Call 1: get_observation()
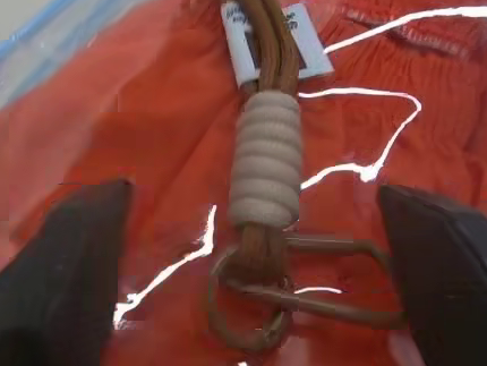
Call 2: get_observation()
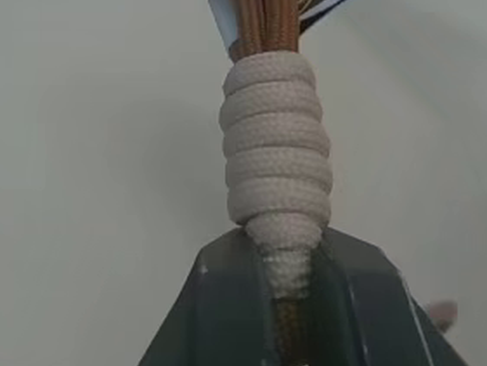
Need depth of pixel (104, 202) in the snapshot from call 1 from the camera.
8.1 centimetres
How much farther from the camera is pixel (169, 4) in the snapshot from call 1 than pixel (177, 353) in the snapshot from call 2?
7.4 centimetres
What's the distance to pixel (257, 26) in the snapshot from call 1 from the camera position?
12.1 centimetres
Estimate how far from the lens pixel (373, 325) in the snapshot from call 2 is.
7.1 centimetres
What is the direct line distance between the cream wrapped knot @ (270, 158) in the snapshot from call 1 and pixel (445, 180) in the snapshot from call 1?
4.6 centimetres
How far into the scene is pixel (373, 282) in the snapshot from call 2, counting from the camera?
7.7 centimetres
